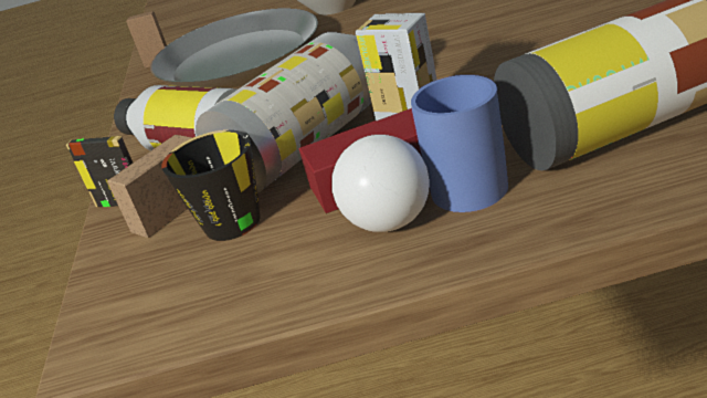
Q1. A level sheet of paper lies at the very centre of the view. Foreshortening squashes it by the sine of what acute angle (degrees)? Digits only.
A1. 32

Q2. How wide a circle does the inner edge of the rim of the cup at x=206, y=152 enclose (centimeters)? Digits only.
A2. 5.1

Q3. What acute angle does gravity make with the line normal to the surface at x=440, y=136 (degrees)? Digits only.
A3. 90

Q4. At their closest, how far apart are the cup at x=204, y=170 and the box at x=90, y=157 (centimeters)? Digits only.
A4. 5.7

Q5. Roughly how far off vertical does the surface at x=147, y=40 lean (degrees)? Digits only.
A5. 0

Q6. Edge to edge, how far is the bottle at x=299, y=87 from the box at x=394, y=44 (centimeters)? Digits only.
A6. 1.6

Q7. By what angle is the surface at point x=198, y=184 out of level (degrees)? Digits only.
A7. 81

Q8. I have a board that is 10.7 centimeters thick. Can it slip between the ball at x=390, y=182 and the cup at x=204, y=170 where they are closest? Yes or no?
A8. no

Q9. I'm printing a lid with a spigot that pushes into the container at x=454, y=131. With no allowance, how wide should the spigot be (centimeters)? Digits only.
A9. 4.4

